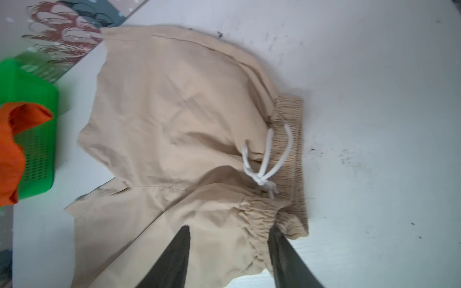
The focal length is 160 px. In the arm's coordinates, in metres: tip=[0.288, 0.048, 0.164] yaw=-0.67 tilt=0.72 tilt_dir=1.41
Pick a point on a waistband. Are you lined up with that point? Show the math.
Waistband: at (294, 151)
Going straight down, the gripper lands at: (263, 199)
Error right in the image ≈ 0.038 m
Error up in the image ≈ 0.054 m
Image right, in the arm's axes = (cos(yaw), sin(yaw)) = (cos(-0.67), sin(-0.67)) = (0.784, -0.621)
Image up, in the arm's axes = (-sin(yaw), cos(yaw)) = (0.621, 0.784)
Move = error right * image right + error up * image up = 0.038 * (0.784, -0.621) + 0.054 * (0.621, 0.784) = (0.063, 0.019) m
Goal = tip + move = (0.288, 0.048) + (0.063, 0.019) = (0.351, 0.067) m
Length of the move = sqrt(0.063^2 + 0.019^2) = 0.066 m
Lined up (within 0.02 m)? 0.066 >= 0.02, so no
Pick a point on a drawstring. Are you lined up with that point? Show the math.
Drawstring: at (264, 159)
Going straight down, the gripper lands at: (263, 199)
Error right in the image ≈ 0.004 m
Error up in the image ≈ 0.044 m
Image right, in the arm's axes = (cos(yaw), sin(yaw)) = (cos(-0.67), sin(-0.67)) = (0.784, -0.621)
Image up, in the arm's axes = (-sin(yaw), cos(yaw)) = (0.621, 0.784)
Move = error right * image right + error up * image up = 0.004 * (0.784, -0.621) + 0.044 * (0.621, 0.784) = (0.030, 0.032) m
Goal = tip + move = (0.288, 0.048) + (0.030, 0.032) = (0.318, 0.080) m
Length of the move = sqrt(0.030^2 + 0.032^2) = 0.044 m
Lined up (within 0.02 m)? 0.044 >= 0.02, so no
